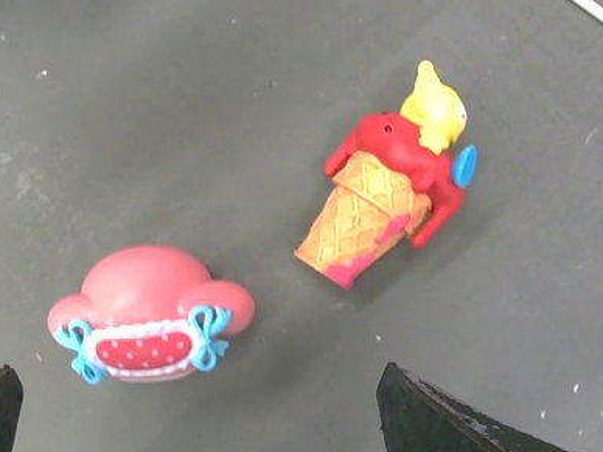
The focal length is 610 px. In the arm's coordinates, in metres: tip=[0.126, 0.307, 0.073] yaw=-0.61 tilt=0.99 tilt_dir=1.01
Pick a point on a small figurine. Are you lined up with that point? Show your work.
Small figurine: pixel (149, 319)
Going straight down, the gripper lands at: (214, 379)
Error right in the picture ≈ -0.014 m
Error up in the picture ≈ 0.016 m
Picture right, in the arm's axes = (cos(yaw), sin(yaw)) = (cos(-0.61), sin(-0.61)) = (0.820, -0.573)
Picture up, in the arm's axes = (-sin(yaw), cos(yaw)) = (0.573, 0.820)
Move = error right × picture right + error up × picture up = -0.014 × (0.820, -0.573) + 0.016 × (0.573, 0.820) = (-0.002, 0.021) m
New position = tip + move = (0.126, 0.307) + (-0.002, 0.021) = (0.124, 0.328) m
Length of the move = √((-0.002)² + 0.021²) = 0.021 m
Lined up (within 0.02 m)? 0.021 ≥ 0.02, so no
